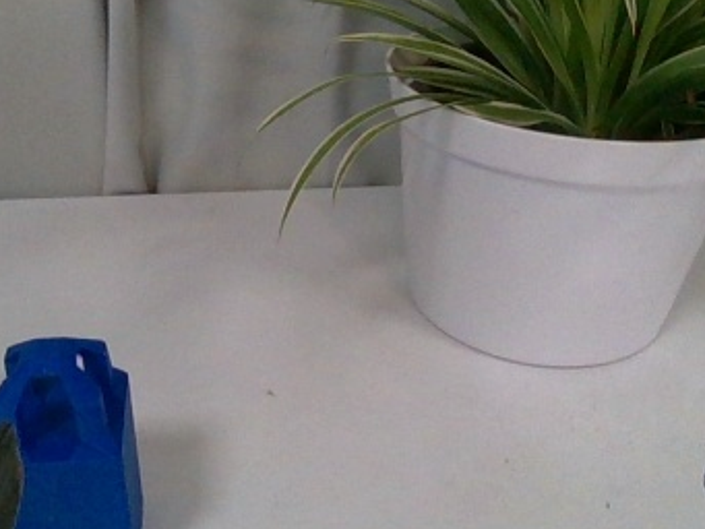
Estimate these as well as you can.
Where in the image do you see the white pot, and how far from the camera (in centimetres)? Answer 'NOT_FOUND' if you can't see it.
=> 559,251, 38.4 centimetres
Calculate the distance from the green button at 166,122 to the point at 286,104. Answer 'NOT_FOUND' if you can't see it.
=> NOT_FOUND
